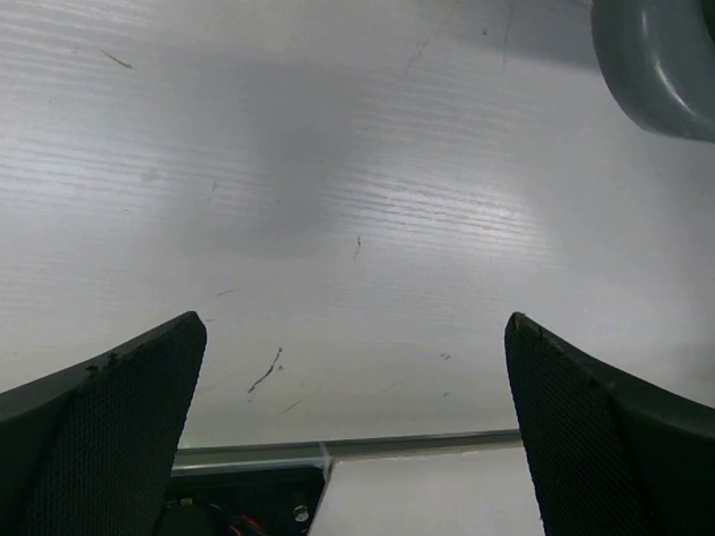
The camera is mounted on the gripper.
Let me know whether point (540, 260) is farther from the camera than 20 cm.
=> Yes
